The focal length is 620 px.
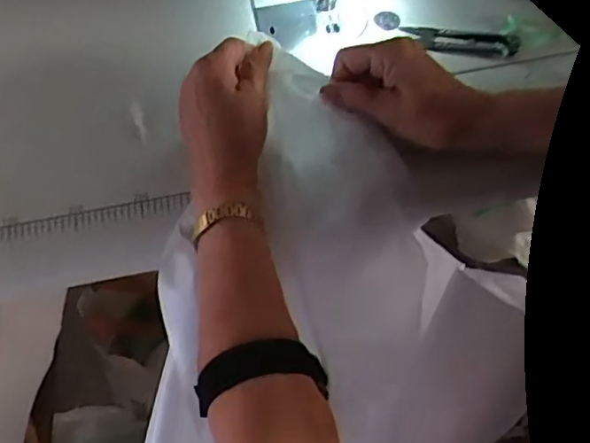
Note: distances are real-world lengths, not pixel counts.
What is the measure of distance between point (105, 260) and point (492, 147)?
29.7 centimetres

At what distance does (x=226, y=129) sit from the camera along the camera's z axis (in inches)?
15.77

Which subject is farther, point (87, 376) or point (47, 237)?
point (87, 376)

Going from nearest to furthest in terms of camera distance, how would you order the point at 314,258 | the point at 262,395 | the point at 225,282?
the point at 262,395
the point at 225,282
the point at 314,258

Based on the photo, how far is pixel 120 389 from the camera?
0.908 metres

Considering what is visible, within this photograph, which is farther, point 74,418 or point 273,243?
point 74,418

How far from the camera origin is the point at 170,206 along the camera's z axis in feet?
1.515

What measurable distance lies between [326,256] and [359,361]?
0.291 ft

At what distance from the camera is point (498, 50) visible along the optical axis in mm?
522

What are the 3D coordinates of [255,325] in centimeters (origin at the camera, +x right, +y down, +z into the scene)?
(-2.3, 6.1, 36.7)

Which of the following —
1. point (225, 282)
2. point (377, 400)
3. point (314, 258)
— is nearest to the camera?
point (225, 282)

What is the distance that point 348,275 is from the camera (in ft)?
1.607

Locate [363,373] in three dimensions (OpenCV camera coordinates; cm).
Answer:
(4.7, 10.3, 42.5)

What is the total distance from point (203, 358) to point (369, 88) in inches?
8.70

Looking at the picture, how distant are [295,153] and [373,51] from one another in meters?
0.090

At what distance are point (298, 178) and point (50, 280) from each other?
202 mm

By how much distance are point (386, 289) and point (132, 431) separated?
701 mm

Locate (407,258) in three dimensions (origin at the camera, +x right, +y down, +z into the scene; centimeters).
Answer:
(8.9, 2.9, 49.3)

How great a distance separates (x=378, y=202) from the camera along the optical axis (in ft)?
1.513

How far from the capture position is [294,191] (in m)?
0.452

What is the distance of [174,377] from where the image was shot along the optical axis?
446 millimetres

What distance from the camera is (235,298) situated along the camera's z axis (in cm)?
37.2

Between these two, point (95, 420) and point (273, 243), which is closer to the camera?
point (273, 243)
